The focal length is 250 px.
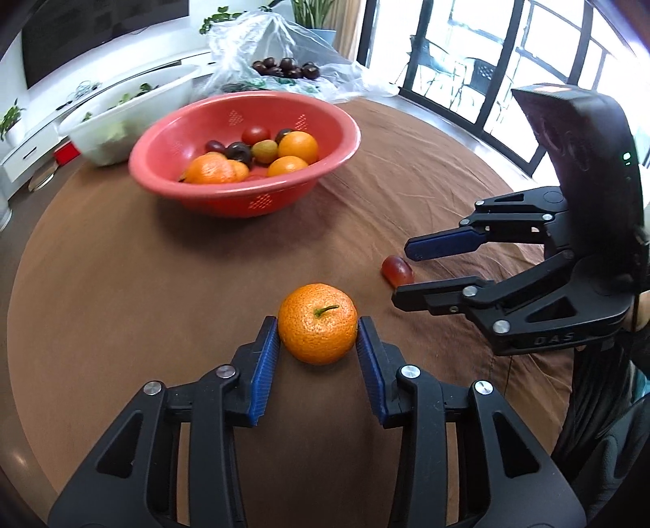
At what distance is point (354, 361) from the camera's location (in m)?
0.136

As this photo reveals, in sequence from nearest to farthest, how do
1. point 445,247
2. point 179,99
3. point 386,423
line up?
point 386,423, point 445,247, point 179,99

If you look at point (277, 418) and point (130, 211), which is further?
point (130, 211)

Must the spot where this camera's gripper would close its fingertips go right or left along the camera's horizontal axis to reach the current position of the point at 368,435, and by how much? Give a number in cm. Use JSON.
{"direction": "right", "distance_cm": 2.8}

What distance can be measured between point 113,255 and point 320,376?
0.614ft

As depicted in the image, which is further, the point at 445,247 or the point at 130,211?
the point at 130,211

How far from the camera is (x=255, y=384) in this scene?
7.4 centimetres

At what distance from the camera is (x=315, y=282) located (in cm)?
16.5

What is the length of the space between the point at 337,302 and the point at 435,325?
8.7 cm

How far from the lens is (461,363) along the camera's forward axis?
0.450ft

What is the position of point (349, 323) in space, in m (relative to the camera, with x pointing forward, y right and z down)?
(0.108, 0.014, 0.028)

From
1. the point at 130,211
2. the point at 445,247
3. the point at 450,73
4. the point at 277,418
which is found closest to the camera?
the point at 277,418

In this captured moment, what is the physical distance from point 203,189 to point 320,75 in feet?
1.161

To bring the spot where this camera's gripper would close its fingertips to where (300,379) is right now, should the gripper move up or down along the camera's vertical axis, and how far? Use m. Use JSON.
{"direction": "down", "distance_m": 0.031}

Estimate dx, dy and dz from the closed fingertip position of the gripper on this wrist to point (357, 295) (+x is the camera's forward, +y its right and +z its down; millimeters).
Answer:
(32, 27, -12)

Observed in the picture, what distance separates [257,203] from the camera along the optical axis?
161 millimetres

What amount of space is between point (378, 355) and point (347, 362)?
2.12 inches

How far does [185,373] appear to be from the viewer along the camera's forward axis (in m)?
0.120

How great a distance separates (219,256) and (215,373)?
109 mm

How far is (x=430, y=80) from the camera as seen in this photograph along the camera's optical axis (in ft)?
5.737

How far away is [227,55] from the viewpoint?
24.1 centimetres

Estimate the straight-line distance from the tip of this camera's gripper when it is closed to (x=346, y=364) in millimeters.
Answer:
30

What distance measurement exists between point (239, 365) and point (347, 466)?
8.5 centimetres

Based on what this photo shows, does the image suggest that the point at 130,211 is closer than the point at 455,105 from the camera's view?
Yes

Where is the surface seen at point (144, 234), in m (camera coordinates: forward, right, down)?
(0.175, -0.145, -0.022)

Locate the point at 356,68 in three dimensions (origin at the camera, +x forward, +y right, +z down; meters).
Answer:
(0.302, 0.061, -0.299)

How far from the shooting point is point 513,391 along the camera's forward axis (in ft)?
0.401
